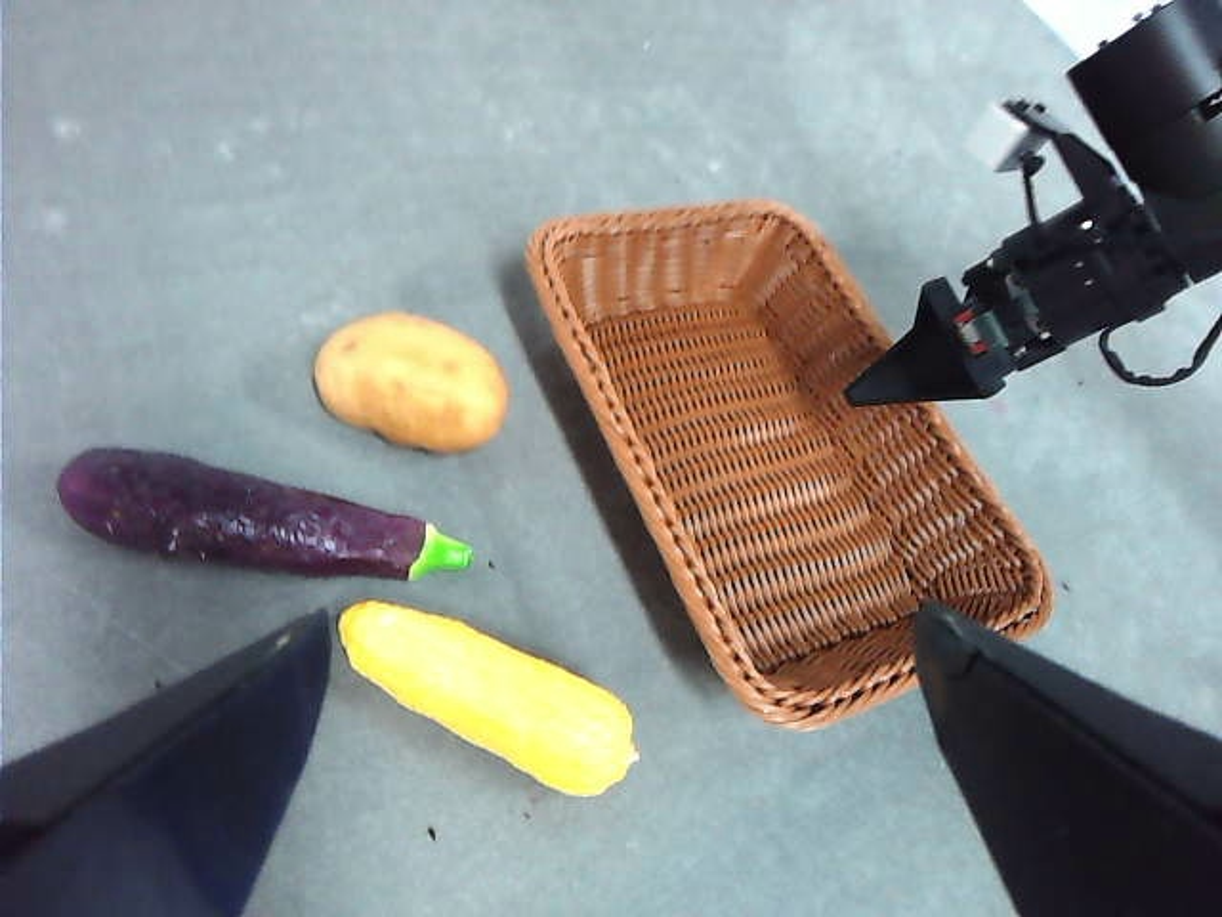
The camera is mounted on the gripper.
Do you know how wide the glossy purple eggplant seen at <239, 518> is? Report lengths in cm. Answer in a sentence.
The glossy purple eggplant seen at <239, 518> has a width of 3.7cm.
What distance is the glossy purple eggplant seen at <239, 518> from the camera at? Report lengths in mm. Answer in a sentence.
The z-distance from the camera to the glossy purple eggplant seen at <239, 518> is 365mm.
